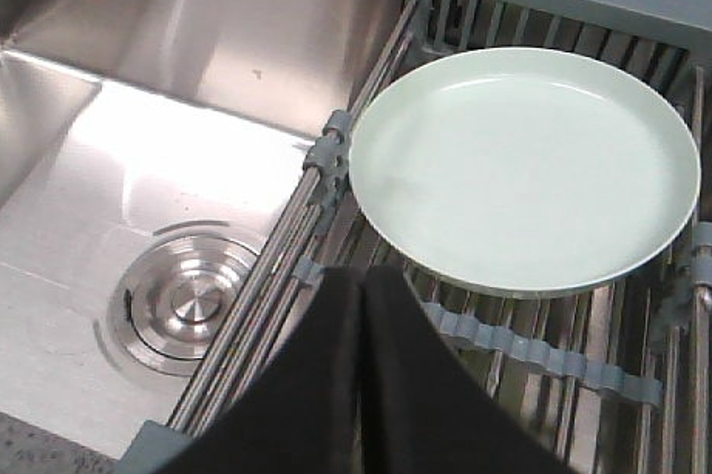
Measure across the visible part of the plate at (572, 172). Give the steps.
True size ≈ 17.5 cm
Endpoints: (349, 172), (698, 172)
Size in pixels = 698 − 349 = 349 px
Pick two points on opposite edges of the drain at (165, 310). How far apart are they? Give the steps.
True size ≈ 10.5 cm
Endpoints: (138, 361), (209, 231)
Size in pixels = √((209 − 138)² + (361 − 231)²) = 148 px
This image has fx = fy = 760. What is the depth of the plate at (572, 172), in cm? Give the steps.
Depth = focal length × true size ÷ size in pixels = 760 × 17.5 ÷ 349 = 38.1 cm
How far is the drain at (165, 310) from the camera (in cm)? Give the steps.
Depth = focal length × true size ÷ size in pixels = 760 × 10.5 ÷ 148 = 53.9 cm
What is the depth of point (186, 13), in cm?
58.3
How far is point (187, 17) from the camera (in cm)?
58.5
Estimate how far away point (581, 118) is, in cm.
44.3
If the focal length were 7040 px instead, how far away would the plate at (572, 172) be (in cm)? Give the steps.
Depth = focal length × true size ÷ size in pixels = 7040 × 17.5 ÷ 349 = 353.0 cm
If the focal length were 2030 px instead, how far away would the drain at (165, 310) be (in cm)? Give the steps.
Depth = focal length × true size ÷ size in pixels = 2030 × 10.5 ÷ 148 = 144.0 cm
